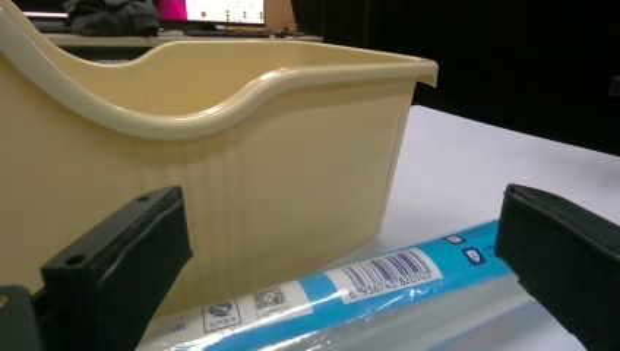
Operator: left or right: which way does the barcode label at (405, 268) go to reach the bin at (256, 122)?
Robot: left
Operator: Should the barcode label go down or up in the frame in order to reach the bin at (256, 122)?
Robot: up
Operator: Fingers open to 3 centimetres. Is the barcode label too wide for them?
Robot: no
